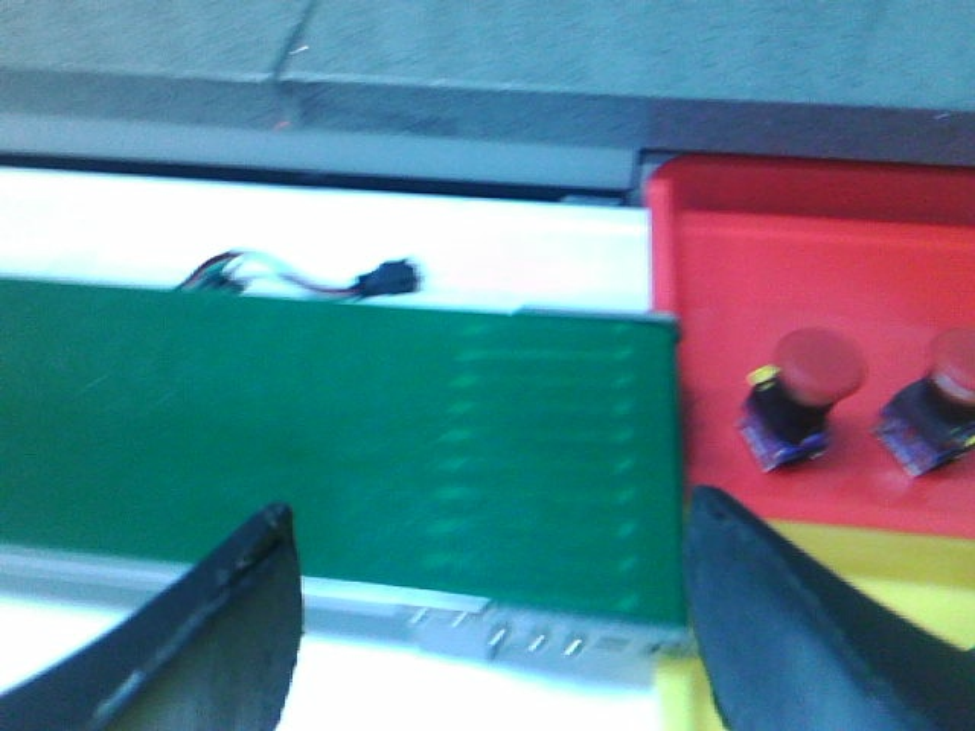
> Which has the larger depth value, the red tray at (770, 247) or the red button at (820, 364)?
the red tray
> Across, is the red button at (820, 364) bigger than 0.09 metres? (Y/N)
N
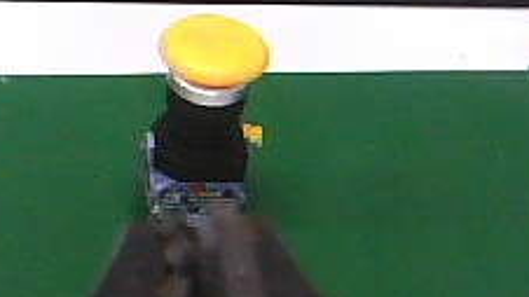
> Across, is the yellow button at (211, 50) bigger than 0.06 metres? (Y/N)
N
